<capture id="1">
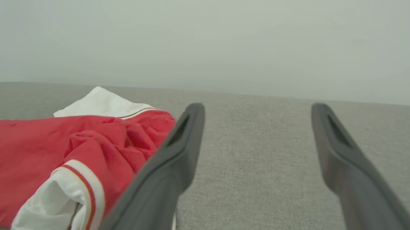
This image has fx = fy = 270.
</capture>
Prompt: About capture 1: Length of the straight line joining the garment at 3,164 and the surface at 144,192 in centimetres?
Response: 36.0

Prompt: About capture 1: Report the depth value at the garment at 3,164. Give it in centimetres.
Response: 35.7

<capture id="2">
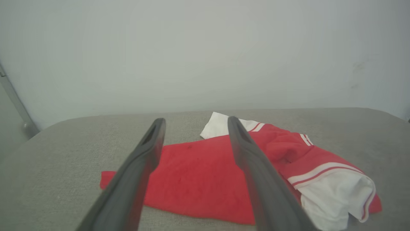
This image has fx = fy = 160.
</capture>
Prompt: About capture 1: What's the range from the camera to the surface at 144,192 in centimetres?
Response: 7.5

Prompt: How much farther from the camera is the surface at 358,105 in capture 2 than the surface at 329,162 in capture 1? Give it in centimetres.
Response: 64.9

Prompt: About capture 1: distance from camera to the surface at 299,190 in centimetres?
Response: 28.4

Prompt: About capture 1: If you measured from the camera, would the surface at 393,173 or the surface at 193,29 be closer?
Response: surface at 393,173

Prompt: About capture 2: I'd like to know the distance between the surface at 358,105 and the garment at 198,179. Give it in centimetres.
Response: 91.7

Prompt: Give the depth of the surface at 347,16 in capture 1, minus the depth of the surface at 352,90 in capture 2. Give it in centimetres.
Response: -16.3

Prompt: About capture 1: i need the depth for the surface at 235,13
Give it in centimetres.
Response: 58.9

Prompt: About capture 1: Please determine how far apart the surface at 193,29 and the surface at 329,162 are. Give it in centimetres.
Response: 60.5

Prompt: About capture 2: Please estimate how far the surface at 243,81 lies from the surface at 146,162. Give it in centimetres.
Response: 59.1

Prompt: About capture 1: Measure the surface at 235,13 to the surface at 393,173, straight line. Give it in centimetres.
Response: 45.5

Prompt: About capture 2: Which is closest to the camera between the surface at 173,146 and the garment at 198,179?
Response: garment at 198,179

